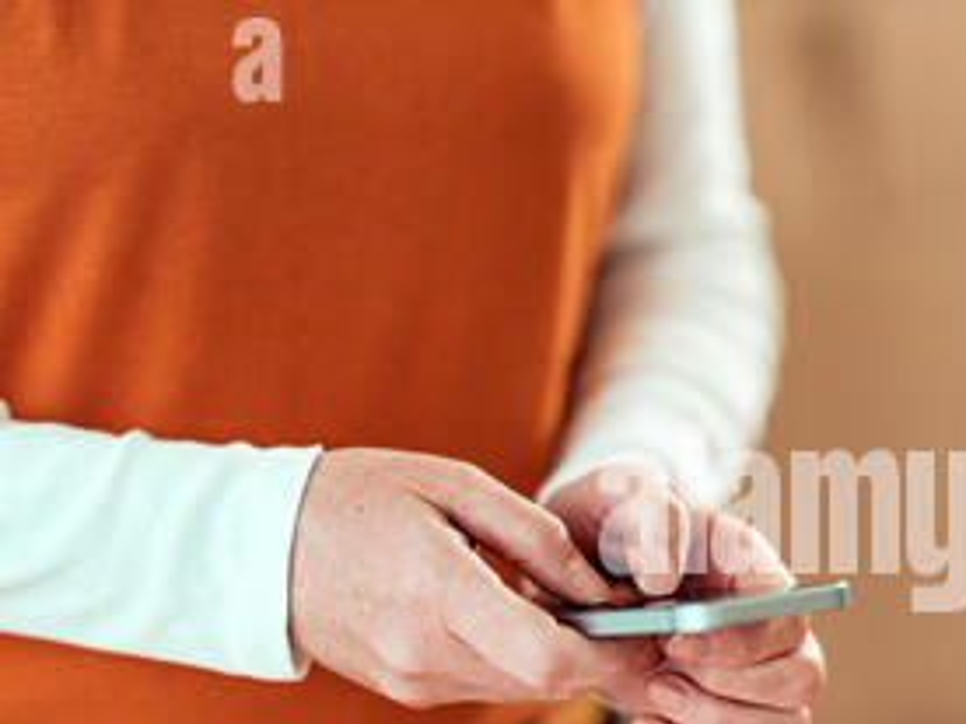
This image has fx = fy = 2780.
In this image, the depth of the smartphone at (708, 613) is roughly 106.0 cm.
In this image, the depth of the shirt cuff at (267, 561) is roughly 107.5 cm.
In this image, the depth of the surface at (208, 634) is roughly 109.9 cm.
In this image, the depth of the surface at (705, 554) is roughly 113.1 cm.
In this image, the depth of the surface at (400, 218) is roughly 120.0 cm.
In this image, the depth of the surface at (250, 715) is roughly 121.7 cm.
